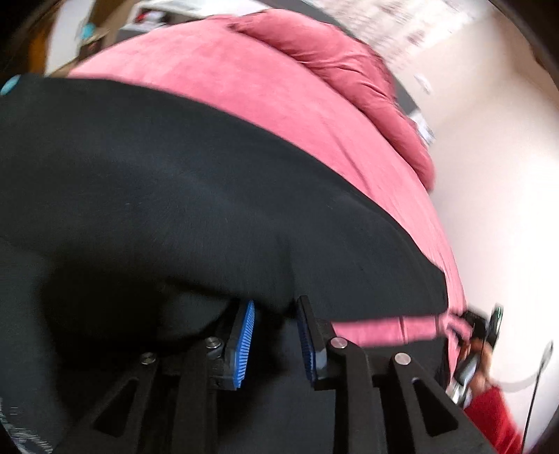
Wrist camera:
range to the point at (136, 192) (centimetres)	10.0
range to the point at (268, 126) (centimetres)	26.6
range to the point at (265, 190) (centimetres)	16.7
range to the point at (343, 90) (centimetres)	80.5
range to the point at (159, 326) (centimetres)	8.8
